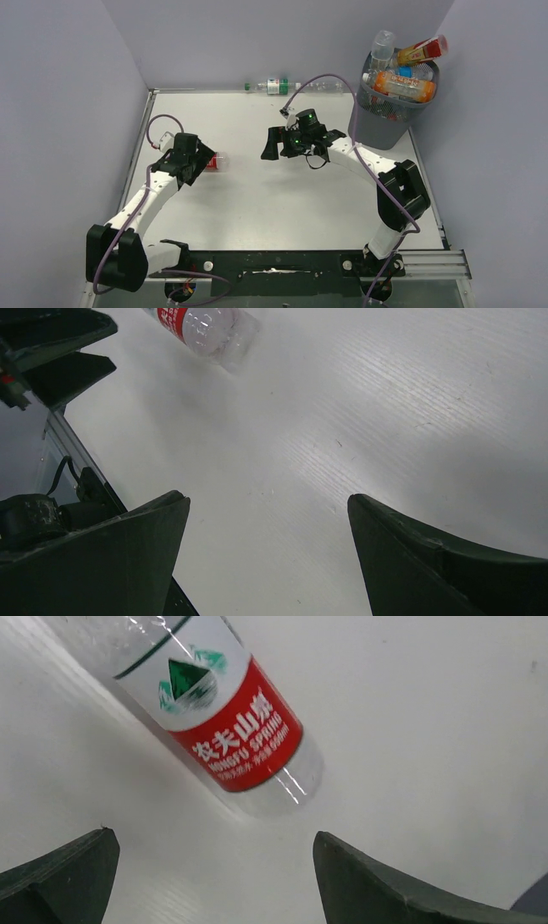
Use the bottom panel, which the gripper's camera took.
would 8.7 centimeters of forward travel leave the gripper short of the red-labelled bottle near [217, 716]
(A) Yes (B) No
(B)
